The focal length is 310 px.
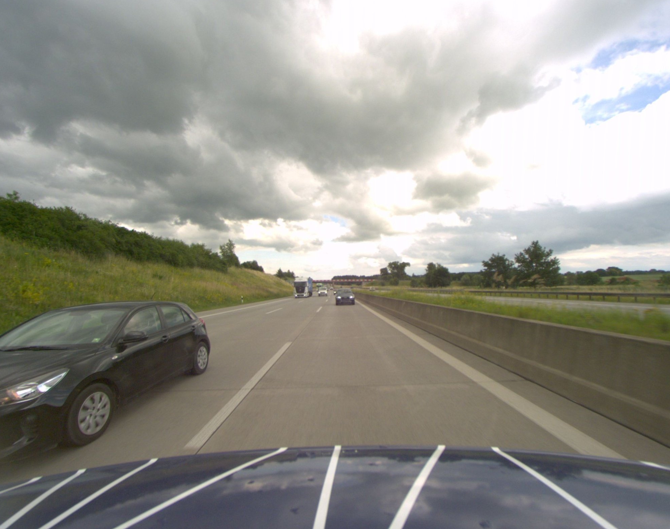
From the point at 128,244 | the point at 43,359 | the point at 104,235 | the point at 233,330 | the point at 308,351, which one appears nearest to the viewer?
the point at 43,359

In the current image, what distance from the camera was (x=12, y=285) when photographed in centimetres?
1862

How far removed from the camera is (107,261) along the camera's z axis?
3317cm

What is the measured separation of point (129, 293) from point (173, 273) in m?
16.7

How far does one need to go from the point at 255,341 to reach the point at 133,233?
134ft

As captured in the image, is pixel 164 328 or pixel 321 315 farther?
pixel 321 315

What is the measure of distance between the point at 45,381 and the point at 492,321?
6960mm

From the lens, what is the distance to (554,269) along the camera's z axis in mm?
50678

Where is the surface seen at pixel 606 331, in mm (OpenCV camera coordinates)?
(4576, 1141, 5011)

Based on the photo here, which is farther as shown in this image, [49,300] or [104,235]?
[104,235]

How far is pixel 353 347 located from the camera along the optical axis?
8.42 metres

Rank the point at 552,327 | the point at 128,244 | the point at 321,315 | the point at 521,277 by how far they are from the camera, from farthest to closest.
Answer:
1. the point at 521,277
2. the point at 128,244
3. the point at 321,315
4. the point at 552,327

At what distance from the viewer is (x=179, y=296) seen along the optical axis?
1286 inches

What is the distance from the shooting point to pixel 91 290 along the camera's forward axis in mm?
23582

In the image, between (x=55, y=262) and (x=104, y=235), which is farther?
(x=104, y=235)

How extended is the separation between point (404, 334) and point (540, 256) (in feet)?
175

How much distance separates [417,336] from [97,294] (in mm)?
24502

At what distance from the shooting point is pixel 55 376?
3.13 meters

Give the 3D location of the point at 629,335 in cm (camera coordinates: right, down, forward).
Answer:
(437, 106, 440)

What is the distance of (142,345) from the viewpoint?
155 inches

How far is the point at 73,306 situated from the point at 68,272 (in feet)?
23.7

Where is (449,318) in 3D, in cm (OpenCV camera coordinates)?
(320, 152, 836)

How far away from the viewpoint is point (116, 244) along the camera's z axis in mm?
37600
